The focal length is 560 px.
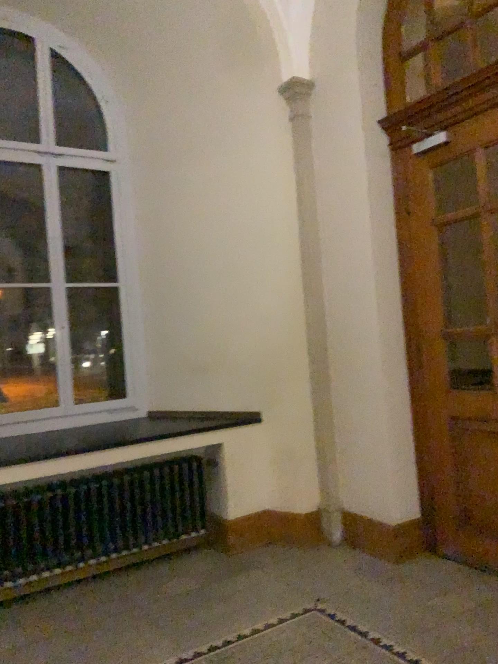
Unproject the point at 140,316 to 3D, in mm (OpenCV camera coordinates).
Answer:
(-910, -70, 4695)

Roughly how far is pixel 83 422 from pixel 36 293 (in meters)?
1.08

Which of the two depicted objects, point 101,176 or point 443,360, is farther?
point 101,176

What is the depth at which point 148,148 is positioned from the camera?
4668mm

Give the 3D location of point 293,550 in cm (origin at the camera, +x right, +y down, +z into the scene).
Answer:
(31, 153, 377)

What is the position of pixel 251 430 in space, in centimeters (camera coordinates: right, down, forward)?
(3, 77, 403)

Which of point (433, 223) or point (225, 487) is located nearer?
point (433, 223)

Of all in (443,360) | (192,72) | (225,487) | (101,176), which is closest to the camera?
(443,360)

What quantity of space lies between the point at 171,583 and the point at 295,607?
33.0 inches

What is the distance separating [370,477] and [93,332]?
2443 millimetres

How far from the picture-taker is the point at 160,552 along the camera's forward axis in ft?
12.4

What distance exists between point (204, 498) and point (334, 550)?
96 cm

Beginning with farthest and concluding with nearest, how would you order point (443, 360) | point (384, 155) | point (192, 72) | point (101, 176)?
point (101, 176) > point (192, 72) > point (384, 155) > point (443, 360)

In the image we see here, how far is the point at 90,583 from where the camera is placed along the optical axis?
138 inches

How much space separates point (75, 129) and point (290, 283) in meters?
2.27

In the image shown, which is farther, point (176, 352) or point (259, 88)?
point (176, 352)

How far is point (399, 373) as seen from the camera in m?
3.69

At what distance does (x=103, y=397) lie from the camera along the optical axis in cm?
457

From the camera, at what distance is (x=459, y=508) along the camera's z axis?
3.41m

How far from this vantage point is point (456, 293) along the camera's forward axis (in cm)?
344

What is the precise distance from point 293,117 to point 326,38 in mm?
547

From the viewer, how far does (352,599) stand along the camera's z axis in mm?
3023

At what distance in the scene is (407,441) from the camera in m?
3.67
